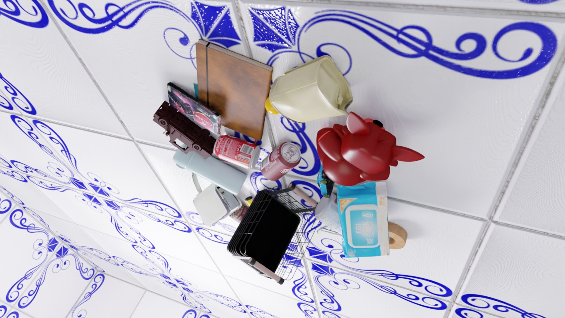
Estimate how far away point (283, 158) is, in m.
0.938
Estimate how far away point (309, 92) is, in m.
0.709
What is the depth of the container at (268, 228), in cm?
110.0
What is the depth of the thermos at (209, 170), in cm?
113.1
